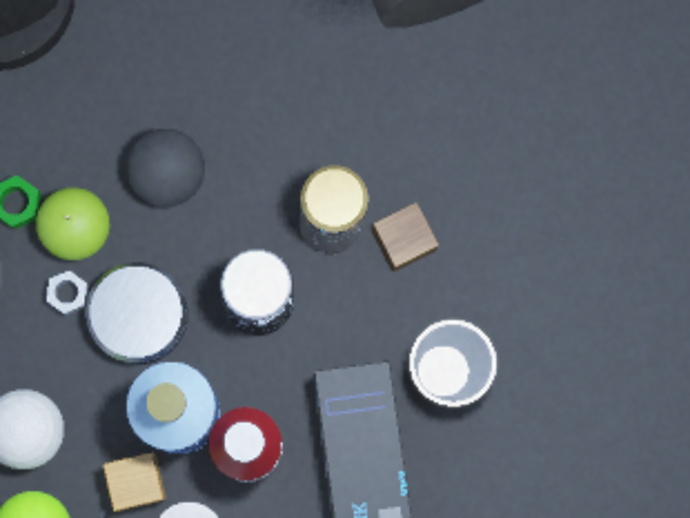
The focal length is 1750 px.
Question: Determine the distance from the bottle at (172, 407) to the box at (361, 445). (Unit: m) Return JSON.
Answer: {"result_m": 0.18}

Question: Determine the distance from the block at (403, 236) to the spot at pixel (303, 227). (Unit: m) Return JSON.
Answer: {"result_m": 0.09}

Question: Determine the distance from the spot at pixel (14, 3) to the spot at pixel (446, 63). (Unit: m) Return JSON.
Answer: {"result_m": 0.38}

Question: Determine the distance from the spot at pixel (25, 514) to the spot at pixel (308, 187). (Unit: m) Return JSON.
Answer: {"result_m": 0.35}

Question: Determine the distance from the spot at pixel (628, 514) to the spot at pixel (239, 470). (Unit: m) Return JSON.
Answer: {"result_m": 0.35}

Question: Is the gap between the camera and the box at (361, 445) smaller than 3 m? Return JSON.
Answer: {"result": true}

Question: How far into the scene is the bottle at (172, 407), counting from the camera, in m? Return JSON.
Answer: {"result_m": 1.32}

Question: Please report the distance between the lens and the spot at pixel (14, 3). (Unit: m) Return JSON.
Answer: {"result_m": 1.39}

